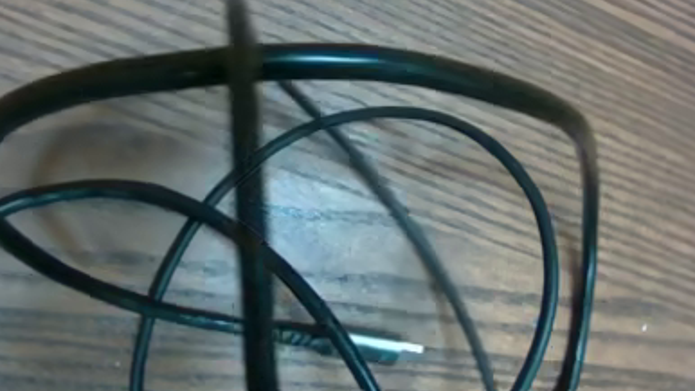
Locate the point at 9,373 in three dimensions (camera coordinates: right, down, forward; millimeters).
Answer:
(-90, 48, 150)

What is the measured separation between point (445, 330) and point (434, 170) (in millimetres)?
52

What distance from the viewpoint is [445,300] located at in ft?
0.62

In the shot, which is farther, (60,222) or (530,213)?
(530,213)

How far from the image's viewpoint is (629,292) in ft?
0.69

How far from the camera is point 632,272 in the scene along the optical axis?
212 millimetres

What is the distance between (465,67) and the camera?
0.19 metres

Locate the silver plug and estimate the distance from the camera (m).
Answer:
[393, 348], 0.183 m

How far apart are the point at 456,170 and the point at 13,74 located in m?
0.13

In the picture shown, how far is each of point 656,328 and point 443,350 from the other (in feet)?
0.28

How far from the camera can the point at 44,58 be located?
158 mm

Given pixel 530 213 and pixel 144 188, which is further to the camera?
pixel 530 213

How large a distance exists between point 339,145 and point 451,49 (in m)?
0.05

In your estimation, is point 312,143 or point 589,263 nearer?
point 312,143

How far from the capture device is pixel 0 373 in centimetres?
14.9

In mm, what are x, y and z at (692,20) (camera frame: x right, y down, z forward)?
(129, -65, 226)

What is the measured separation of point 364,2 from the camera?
18.7cm

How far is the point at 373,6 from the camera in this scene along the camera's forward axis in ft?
0.62

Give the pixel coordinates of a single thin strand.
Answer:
(249,224)
